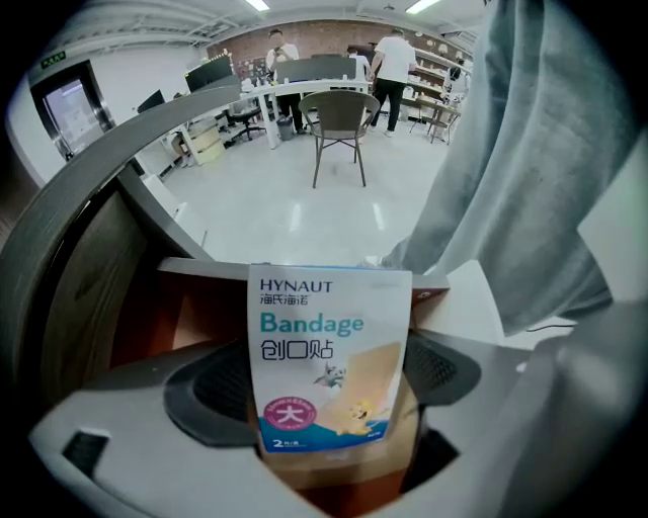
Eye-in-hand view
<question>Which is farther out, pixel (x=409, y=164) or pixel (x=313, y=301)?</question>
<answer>pixel (x=409, y=164)</answer>
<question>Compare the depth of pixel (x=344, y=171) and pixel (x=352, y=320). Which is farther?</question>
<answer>pixel (x=344, y=171)</answer>
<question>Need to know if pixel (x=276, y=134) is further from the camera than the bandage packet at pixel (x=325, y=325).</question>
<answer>yes</answer>
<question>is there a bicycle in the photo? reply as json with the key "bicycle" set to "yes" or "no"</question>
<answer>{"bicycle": "no"}</answer>
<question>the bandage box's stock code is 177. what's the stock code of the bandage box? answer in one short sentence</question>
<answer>the bandage box's stock code is 177.</answer>
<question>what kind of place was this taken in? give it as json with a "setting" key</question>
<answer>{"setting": "office or workroom"}</answer>
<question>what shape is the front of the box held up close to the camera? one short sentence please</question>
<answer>the front of the box is rectangular.</answer>
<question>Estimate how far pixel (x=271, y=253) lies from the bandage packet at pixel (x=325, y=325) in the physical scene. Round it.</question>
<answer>93 cm</answer>
